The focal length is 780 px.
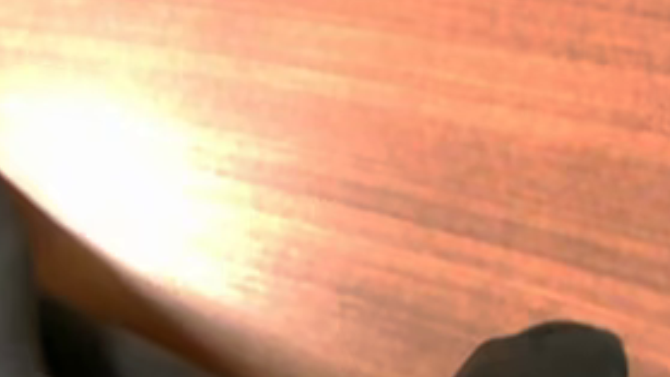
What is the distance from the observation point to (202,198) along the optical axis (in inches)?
15.50

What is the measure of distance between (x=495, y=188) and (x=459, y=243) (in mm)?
30

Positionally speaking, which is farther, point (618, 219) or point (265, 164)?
point (265, 164)

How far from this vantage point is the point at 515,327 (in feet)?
1.109

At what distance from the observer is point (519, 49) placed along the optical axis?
38.0cm

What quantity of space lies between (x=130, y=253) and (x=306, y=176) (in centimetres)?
9.9

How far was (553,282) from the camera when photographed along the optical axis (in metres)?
0.341

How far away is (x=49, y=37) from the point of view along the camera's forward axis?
45.3cm

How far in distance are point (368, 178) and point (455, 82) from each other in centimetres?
6.1

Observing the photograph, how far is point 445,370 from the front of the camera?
0.338m

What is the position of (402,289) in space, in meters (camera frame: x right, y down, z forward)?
(0.030, 0.046, 0.355)

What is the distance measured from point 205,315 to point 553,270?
0.528 feet

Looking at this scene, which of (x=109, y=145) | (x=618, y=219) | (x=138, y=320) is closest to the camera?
(x=618, y=219)

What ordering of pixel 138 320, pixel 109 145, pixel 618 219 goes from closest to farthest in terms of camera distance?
pixel 618 219 → pixel 138 320 → pixel 109 145

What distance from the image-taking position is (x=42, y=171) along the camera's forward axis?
0.423 m

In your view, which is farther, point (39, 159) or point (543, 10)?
point (39, 159)

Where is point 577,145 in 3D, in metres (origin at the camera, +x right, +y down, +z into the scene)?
(0.105, -0.018, 0.359)

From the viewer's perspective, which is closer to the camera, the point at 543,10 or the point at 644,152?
the point at 644,152

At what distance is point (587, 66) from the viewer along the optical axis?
370 mm

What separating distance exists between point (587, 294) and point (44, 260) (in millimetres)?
270

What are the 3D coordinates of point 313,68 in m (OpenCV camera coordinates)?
(-0.012, -0.060, 0.403)

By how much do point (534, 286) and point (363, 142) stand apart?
104mm

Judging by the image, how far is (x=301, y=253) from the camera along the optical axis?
0.372m
